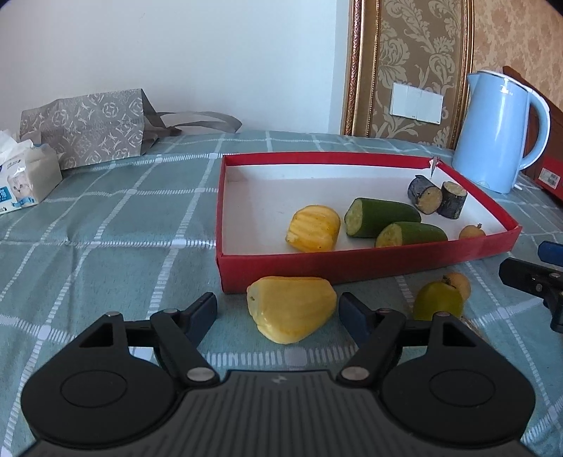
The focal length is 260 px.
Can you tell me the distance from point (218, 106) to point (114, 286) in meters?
0.60

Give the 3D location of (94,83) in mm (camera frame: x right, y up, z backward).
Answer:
(-532, 436, -525)

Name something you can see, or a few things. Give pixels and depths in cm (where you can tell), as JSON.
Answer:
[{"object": "red box", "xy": [352, 272], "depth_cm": 17.2}, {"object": "tissue pack", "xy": [25, 175]}, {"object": "small orange fruit", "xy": [457, 283], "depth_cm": 15.2}, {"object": "grey paper bag", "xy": [88, 127], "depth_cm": 33.7}, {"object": "green-yellow round fruit", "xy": [438, 304], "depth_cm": 13.4}]

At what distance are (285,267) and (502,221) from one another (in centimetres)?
27.1

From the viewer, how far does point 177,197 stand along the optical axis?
281 mm

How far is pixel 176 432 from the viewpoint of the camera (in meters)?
0.04

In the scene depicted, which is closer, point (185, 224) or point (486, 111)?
point (185, 224)

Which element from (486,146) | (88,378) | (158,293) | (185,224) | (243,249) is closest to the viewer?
(88,378)

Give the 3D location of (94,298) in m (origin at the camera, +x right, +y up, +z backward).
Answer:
(-0.135, -0.048, -0.155)

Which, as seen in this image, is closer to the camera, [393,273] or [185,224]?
[393,273]

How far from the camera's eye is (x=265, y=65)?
1.916ft

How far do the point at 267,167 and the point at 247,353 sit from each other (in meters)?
0.23

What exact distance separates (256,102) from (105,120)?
410mm

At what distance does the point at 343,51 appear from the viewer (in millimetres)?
512

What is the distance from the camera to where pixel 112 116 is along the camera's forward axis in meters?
0.34

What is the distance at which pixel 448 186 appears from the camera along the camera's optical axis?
25.8 cm

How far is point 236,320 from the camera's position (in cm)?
15.6

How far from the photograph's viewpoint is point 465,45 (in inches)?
18.13
